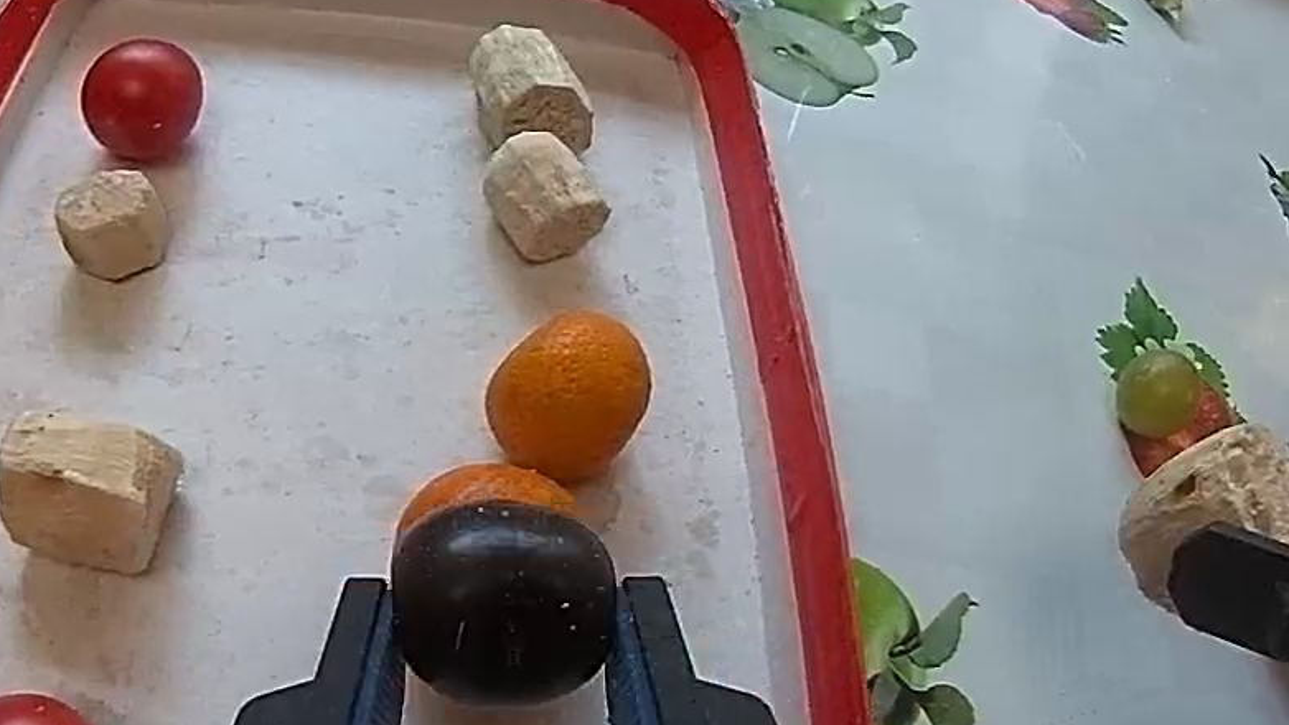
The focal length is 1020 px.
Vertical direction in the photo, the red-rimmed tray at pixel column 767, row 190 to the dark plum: down.
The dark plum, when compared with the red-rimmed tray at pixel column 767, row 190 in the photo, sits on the left.
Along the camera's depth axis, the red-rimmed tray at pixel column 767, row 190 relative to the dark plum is farther.
